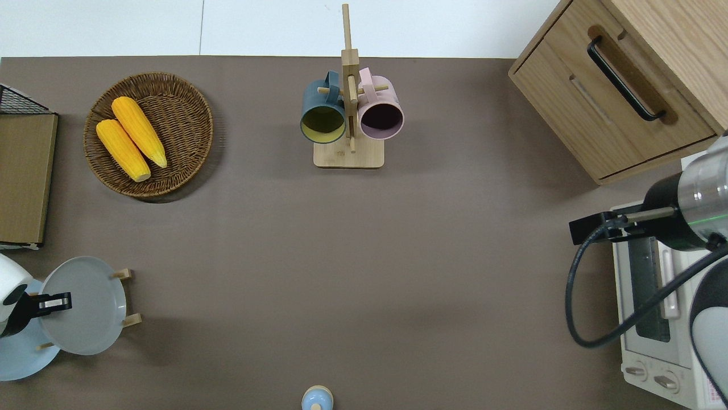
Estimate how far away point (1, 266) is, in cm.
52.3
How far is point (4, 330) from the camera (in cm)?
54.6
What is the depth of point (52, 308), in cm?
65.6
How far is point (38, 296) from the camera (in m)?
0.629
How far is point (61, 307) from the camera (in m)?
0.626
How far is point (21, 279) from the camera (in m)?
0.524
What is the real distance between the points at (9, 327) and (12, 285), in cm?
7.8
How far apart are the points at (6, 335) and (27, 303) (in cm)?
4.7
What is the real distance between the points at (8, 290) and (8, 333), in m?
0.094
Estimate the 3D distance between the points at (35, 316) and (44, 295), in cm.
4.0
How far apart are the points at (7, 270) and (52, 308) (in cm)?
16.2
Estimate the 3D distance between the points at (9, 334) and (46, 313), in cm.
7.4
